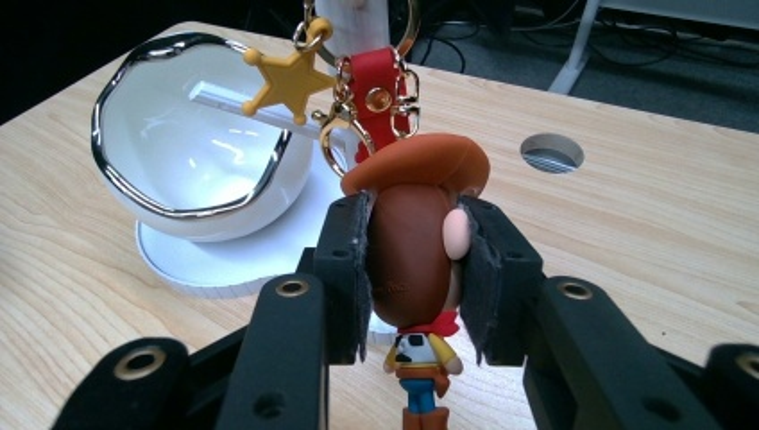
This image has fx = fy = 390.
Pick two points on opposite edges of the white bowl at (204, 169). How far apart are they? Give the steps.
True size ≈ 13.2 cm
Edges: (130, 52), (257, 230)
Size in the image = √((257 − 130)² + (230 − 52)²) = 219 px
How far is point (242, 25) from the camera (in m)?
1.373
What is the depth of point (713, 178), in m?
0.289
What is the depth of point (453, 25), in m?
1.805
